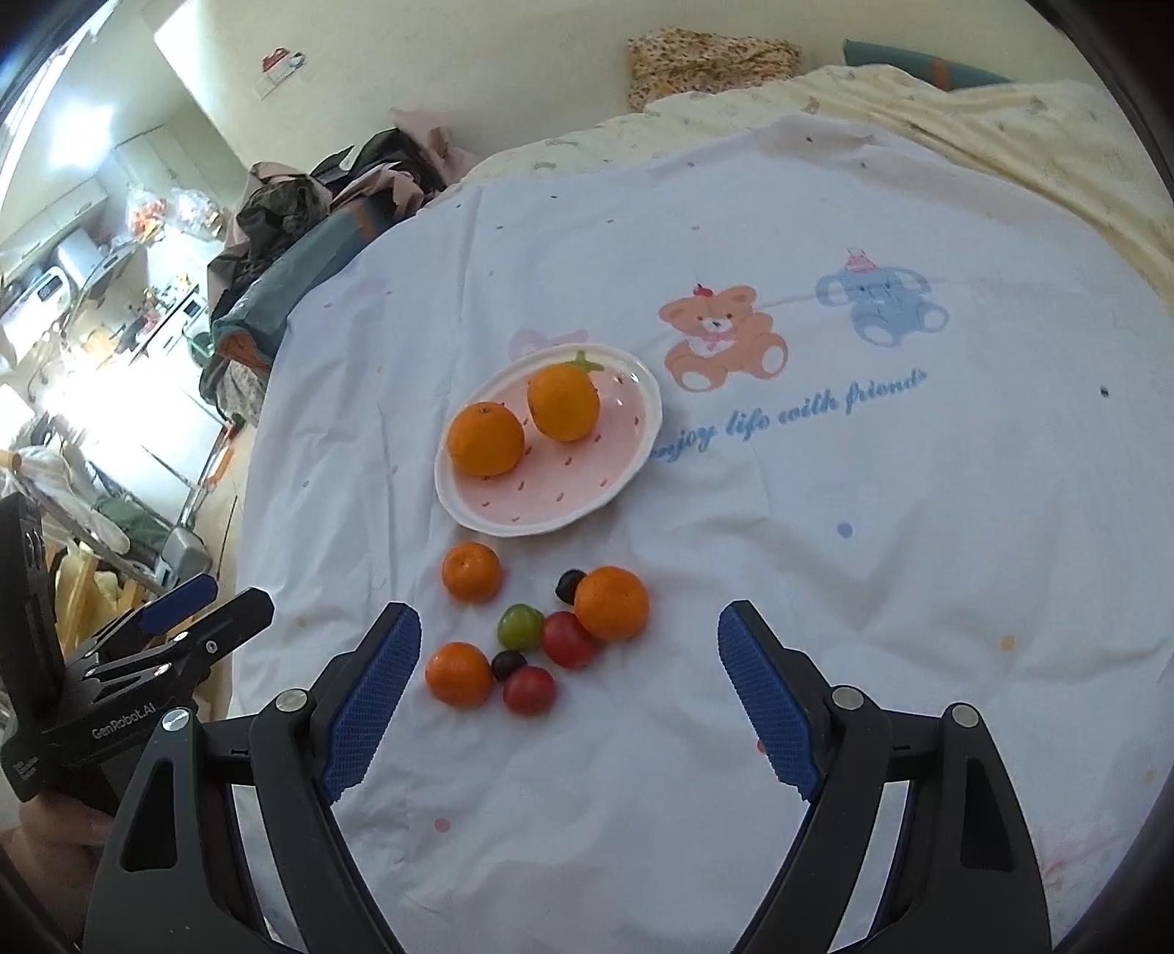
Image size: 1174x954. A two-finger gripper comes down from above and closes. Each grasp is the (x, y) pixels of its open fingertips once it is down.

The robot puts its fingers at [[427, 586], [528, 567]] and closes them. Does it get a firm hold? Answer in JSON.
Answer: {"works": true}

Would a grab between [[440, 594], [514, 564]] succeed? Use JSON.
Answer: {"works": true}

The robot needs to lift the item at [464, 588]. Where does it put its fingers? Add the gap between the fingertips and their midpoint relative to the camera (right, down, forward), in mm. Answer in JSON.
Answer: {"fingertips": [[429, 585], [527, 566]], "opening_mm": 79, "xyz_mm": [-68, 64, 320]}

